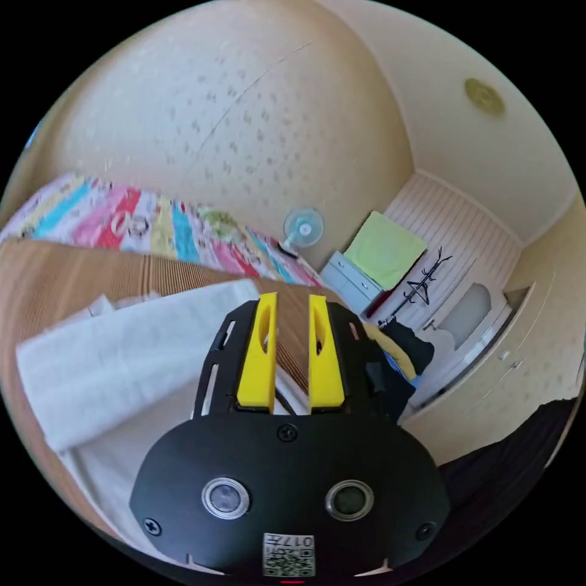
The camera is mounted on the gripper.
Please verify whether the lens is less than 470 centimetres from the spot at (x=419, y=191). Yes
